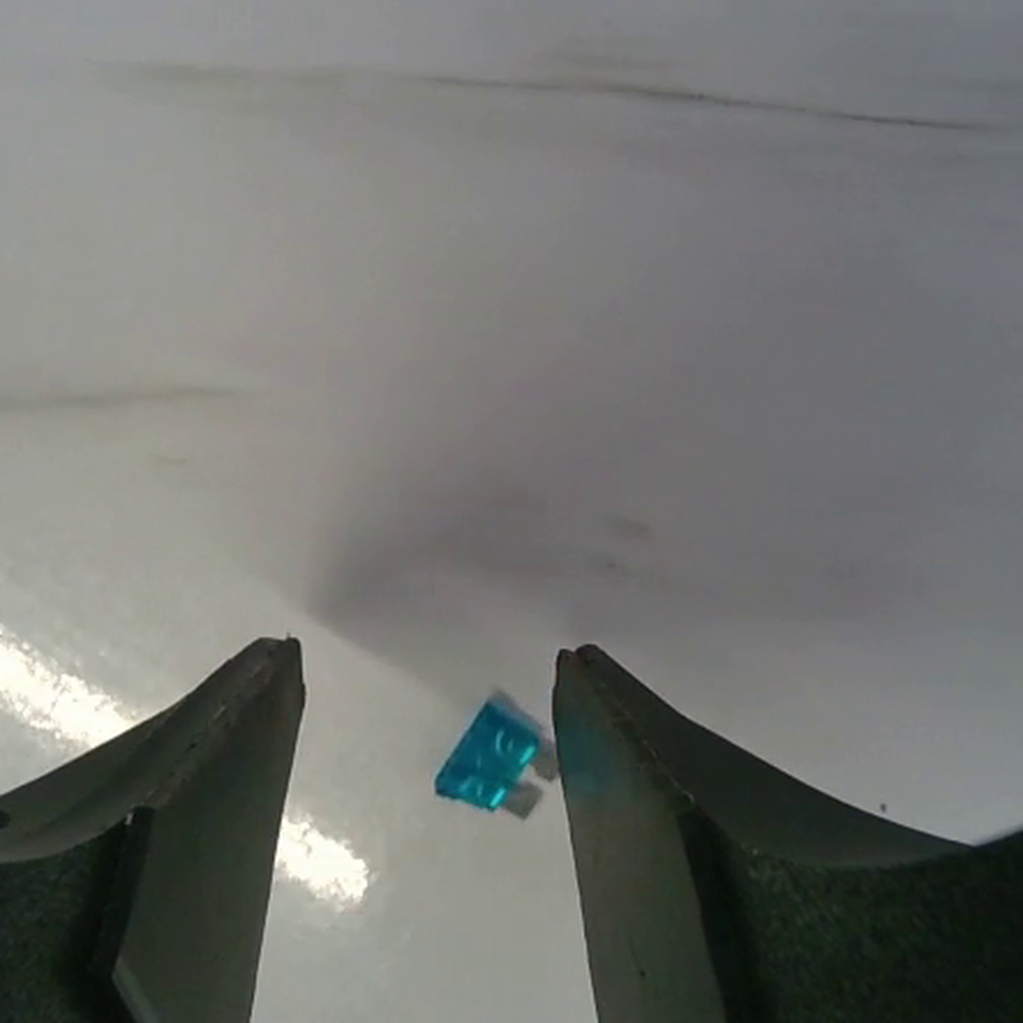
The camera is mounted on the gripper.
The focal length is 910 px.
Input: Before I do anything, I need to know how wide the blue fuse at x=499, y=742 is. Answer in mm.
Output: 14 mm
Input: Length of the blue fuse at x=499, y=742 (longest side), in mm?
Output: 20 mm
